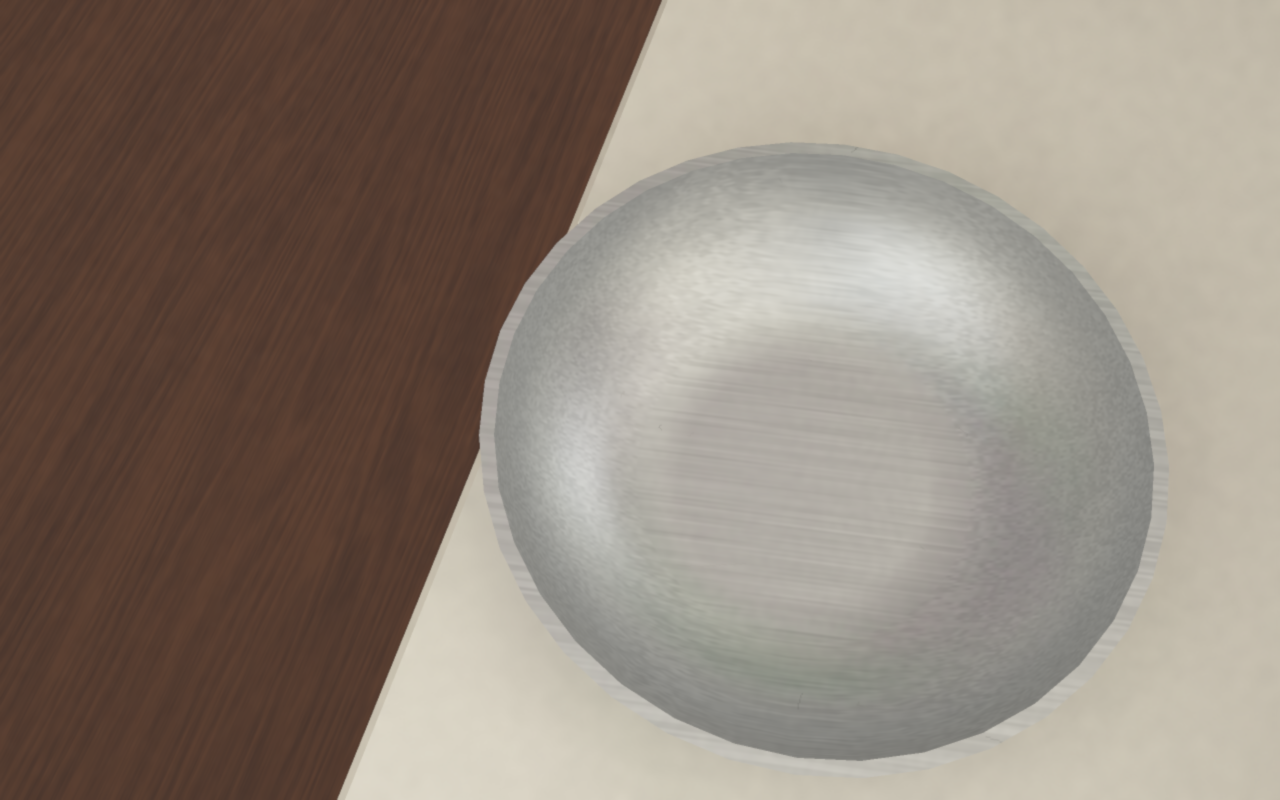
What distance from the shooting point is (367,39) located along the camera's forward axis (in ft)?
3.889

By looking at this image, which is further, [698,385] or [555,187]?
[555,187]

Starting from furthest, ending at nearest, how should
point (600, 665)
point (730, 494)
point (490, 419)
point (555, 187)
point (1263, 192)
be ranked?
point (555, 187)
point (1263, 192)
point (730, 494)
point (490, 419)
point (600, 665)

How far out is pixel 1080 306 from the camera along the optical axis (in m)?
0.267

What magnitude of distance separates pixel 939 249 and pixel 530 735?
142 millimetres

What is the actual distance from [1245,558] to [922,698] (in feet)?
0.287

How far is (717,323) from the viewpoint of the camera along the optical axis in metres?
0.292

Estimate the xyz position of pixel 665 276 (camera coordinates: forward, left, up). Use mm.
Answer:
(287, -6, 29)

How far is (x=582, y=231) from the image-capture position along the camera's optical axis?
0.884 ft

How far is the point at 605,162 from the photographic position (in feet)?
1.044

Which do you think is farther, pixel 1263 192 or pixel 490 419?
pixel 1263 192

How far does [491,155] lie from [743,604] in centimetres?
91.9

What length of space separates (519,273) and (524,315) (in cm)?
82.7

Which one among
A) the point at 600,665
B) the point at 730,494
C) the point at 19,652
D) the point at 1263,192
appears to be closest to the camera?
the point at 600,665

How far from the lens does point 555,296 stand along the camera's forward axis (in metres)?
0.269

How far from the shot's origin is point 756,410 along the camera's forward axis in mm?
285

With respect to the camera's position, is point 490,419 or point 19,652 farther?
point 19,652

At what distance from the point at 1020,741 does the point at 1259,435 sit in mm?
95

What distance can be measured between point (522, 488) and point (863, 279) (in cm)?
9.7

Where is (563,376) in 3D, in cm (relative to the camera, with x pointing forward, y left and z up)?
(27.3, 1.7, 0.5)

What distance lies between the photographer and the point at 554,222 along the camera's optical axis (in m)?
1.101

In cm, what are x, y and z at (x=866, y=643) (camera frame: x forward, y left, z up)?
(26.1, -4.8, -5.2)

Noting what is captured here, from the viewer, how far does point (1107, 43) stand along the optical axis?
0.336 meters
